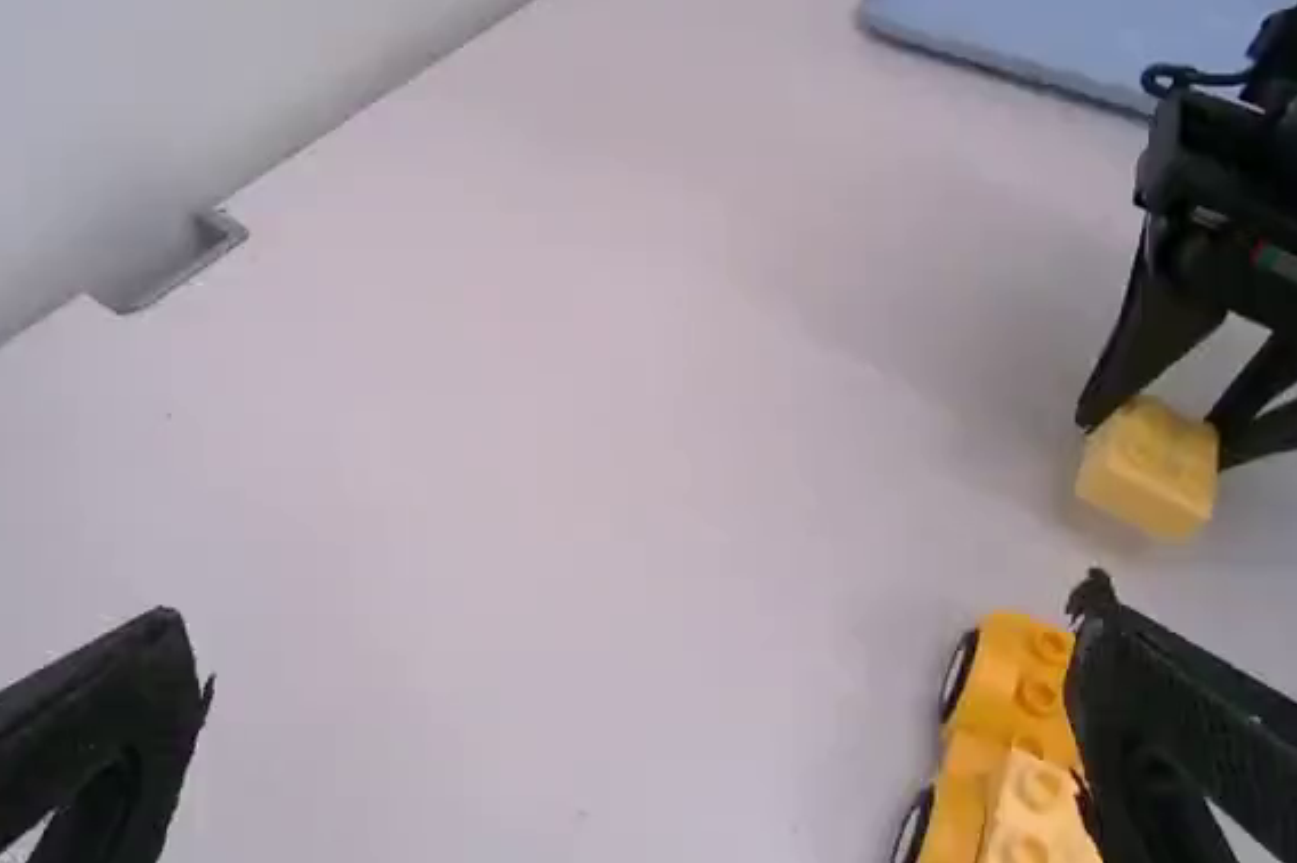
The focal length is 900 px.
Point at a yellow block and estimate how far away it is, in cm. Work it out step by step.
Location: (1152, 471)
Opposite edges: (1126, 521), (1179, 415)
Apparent size = √((1179 − 1126)² + (521 − 415)²) = 119 px
Physical size ≈ 3.8 cm
Depth = focal length × physical size / apparent size = 900 × 3.8 / 119 = 28.7 cm
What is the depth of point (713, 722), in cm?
25.9
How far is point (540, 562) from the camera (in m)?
0.295
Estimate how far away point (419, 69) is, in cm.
52.2
